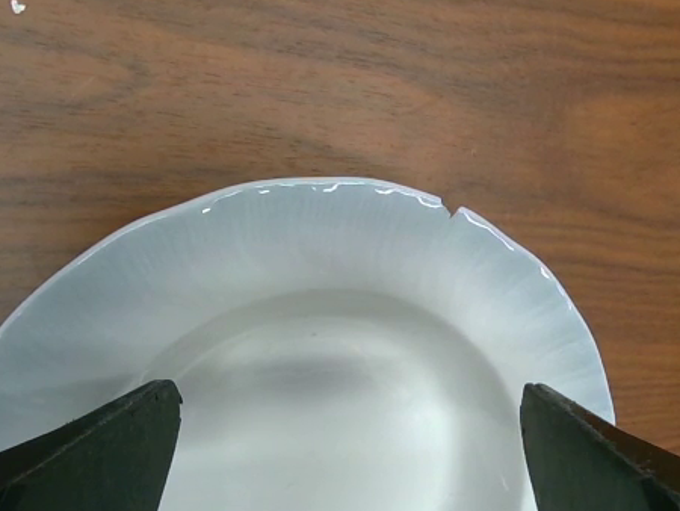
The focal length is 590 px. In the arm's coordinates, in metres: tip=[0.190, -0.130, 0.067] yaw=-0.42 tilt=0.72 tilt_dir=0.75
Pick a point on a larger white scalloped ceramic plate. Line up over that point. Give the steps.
Larger white scalloped ceramic plate: pixel (349, 333)
Where the gripper would land: (306, 347)
Error right in the image ≈ 0.014 m
Error up in the image ≈ 0.003 m
Image right, in the arm's axes = (cos(yaw), sin(yaw)) = (cos(-0.42), sin(-0.42)) = (0.913, -0.408)
Image up, in the arm's axes = (-sin(yaw), cos(yaw)) = (0.408, 0.913)
Move = error right × image right + error up × image up = 0.014 × (0.913, -0.408) + 0.003 × (0.408, 0.913) = (0.014, -0.003) m
Goal = tip + move = (0.190, -0.130) + (0.014, -0.003) = (0.204, -0.133) m
Distance to move = √(0.014² + (-0.003)²) = 0.014 m
Already lined up (within 0.02 m)? 0.014 < 0.02, so yes
